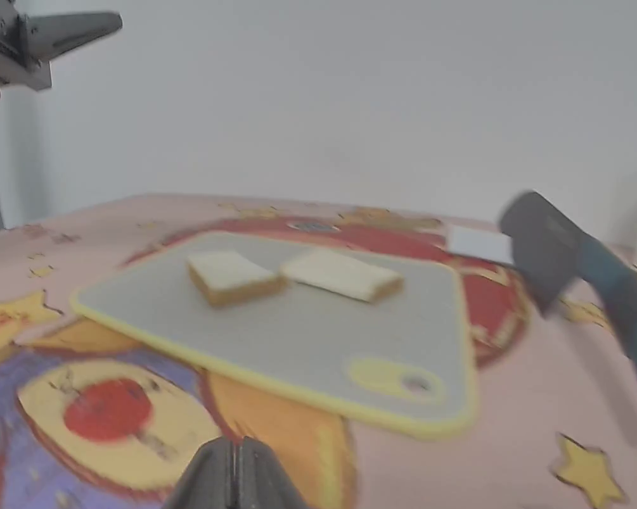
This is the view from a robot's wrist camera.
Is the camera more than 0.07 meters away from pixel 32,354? Yes
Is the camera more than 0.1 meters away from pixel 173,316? Yes
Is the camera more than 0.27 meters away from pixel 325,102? Yes
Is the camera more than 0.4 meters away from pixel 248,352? No
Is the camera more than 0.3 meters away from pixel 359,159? Yes
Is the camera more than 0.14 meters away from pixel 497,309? Yes
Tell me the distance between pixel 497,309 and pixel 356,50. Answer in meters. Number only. 0.466
